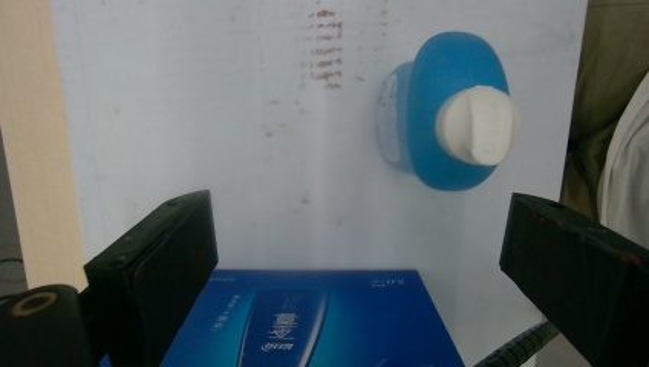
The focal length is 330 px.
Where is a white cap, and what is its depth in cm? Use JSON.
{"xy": [478, 118], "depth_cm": 13.3}
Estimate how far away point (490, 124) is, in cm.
13.2
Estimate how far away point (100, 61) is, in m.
0.319
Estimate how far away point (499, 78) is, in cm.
16.0
